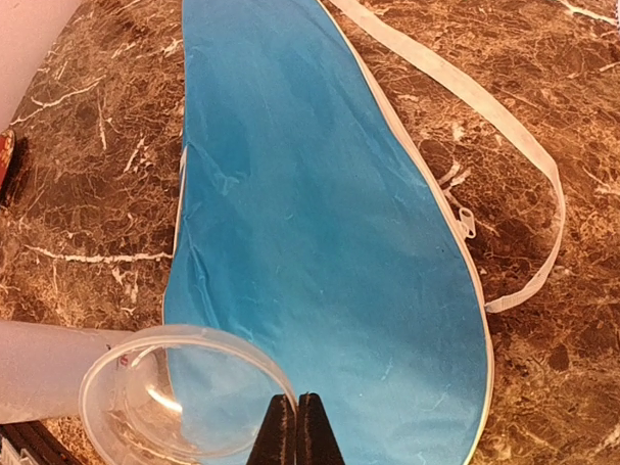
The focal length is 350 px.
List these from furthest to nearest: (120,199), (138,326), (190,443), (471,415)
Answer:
(120,199) → (138,326) → (471,415) → (190,443)

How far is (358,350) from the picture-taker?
0.658 ft

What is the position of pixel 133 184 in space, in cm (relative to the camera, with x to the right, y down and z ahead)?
(-16.9, -4.6, 30.3)

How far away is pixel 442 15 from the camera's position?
260mm

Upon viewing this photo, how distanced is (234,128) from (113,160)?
0.524 feet

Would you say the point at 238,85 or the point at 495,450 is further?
the point at 238,85

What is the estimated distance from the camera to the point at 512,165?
213 mm

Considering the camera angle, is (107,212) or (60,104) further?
(60,104)

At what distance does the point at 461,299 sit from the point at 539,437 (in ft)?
0.367

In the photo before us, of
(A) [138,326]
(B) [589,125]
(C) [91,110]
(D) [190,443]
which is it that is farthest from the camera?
(C) [91,110]

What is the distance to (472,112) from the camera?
23.1 centimetres

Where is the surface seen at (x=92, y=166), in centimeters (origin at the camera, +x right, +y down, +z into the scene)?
(-24.1, -7.4, 33.2)

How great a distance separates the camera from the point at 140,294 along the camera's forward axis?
0.269 metres

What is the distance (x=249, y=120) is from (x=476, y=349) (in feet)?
0.727

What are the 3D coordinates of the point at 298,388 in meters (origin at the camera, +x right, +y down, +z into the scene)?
(-0.006, 0.099, 0.206)

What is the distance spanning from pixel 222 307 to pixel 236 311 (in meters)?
0.011

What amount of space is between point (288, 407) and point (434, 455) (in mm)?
140

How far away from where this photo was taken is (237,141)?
0.256m

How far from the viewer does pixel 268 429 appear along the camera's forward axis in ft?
0.237

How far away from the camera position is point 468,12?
25.4 cm

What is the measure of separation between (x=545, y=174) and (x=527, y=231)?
0.044 meters

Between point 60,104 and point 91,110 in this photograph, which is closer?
point 91,110

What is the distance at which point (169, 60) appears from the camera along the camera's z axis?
1.119ft
